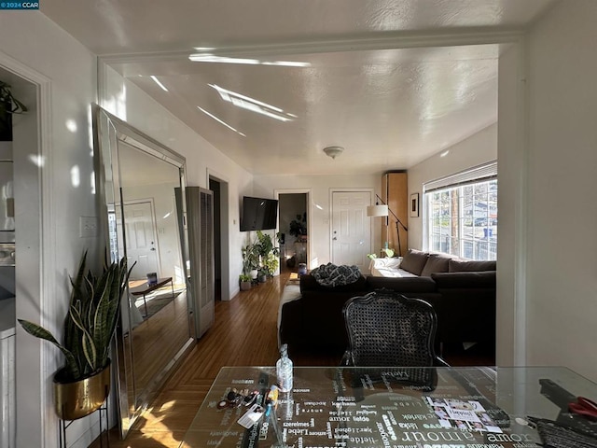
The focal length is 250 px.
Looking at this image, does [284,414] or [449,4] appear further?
[449,4]

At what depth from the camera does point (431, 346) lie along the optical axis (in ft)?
4.66

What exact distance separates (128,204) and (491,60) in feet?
8.95

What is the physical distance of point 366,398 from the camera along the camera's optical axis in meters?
1.06

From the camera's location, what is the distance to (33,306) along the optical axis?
48.6 inches

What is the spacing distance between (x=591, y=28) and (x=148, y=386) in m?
3.25

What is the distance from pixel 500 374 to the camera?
1.20 m

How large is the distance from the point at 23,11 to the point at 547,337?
3067 mm

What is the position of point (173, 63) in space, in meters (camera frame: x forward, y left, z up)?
(1.56, 0.78, 1.01)

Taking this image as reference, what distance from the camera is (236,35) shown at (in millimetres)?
1425

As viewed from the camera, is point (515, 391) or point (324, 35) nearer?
point (515, 391)

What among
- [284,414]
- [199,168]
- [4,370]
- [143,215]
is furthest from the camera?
[199,168]

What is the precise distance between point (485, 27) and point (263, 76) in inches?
54.6

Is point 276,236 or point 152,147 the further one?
point 276,236

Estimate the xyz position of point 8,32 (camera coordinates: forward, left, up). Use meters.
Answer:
(1.11, 1.29, 0.85)

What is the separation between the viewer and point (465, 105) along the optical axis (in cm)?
245

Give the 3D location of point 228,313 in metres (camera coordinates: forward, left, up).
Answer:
(3.66, 1.03, -1.31)

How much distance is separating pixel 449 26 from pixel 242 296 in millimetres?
4337

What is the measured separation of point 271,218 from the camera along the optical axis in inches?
229

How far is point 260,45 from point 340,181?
4.72 metres

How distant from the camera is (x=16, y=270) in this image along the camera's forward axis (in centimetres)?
123

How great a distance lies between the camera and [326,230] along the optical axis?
6.10 metres

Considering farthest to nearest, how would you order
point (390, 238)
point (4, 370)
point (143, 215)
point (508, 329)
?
point (390, 238) > point (143, 215) > point (508, 329) > point (4, 370)
